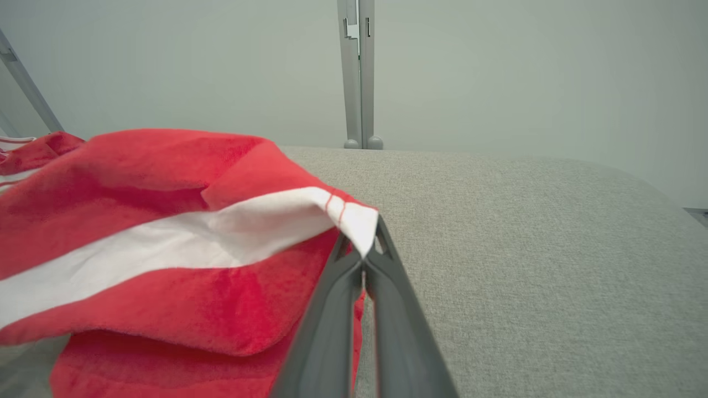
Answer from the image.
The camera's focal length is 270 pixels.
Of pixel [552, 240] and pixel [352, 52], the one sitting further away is pixel [352, 52].
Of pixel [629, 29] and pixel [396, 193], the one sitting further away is pixel [629, 29].
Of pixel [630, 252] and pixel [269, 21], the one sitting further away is pixel [269, 21].
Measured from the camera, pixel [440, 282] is 19.7 centimeters away.
